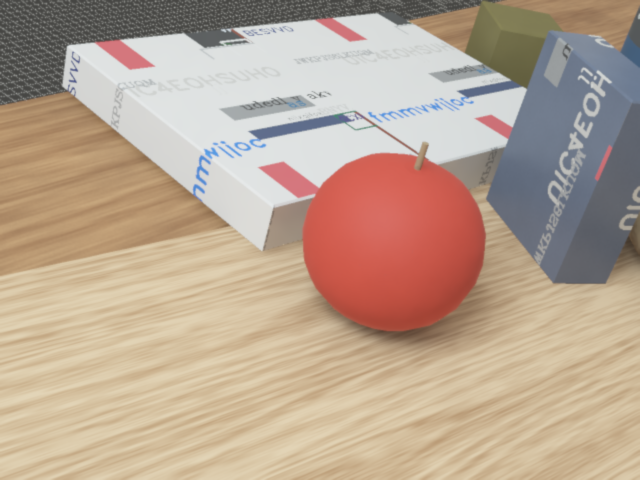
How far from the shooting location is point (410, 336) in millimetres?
385

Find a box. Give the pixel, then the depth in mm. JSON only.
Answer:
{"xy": [573, 160], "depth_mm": 431}

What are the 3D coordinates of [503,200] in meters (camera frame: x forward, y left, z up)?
(0.479, -0.084, 0.018)

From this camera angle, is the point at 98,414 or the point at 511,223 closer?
the point at 98,414

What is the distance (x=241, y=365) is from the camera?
348 mm

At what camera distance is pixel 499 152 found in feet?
1.636

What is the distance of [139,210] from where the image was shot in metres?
0.416

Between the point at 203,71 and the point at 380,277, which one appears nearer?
the point at 380,277

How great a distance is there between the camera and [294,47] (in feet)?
1.769

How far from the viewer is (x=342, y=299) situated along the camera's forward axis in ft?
1.184

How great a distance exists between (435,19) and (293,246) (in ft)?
1.111

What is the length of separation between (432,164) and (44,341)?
0.481ft

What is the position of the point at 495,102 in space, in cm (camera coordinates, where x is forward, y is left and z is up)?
(54.2, -9.1, 7.1)

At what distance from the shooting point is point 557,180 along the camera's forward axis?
44.1cm

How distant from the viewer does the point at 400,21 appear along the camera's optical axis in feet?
2.015

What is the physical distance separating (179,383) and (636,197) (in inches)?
8.21

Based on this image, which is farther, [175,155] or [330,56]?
[330,56]

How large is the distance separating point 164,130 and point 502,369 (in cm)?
17.1
